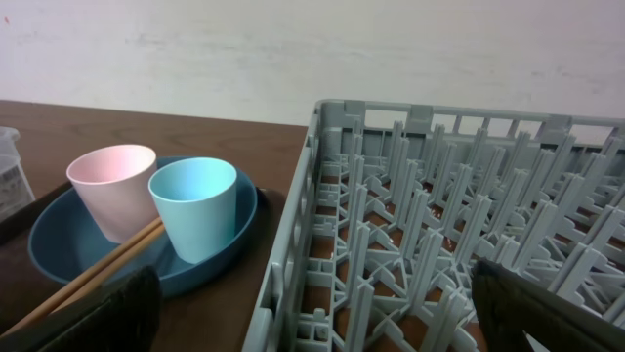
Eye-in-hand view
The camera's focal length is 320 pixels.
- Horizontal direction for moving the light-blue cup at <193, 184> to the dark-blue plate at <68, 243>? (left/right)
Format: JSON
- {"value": "left"}
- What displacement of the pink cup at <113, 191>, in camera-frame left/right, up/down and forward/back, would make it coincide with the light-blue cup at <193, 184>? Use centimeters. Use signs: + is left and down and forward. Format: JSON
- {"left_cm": -6.0, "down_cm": -0.5, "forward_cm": 3.3}
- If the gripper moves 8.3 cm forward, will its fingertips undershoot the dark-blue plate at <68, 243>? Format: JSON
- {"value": true}
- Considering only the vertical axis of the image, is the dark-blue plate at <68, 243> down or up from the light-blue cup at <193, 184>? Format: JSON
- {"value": "down"}
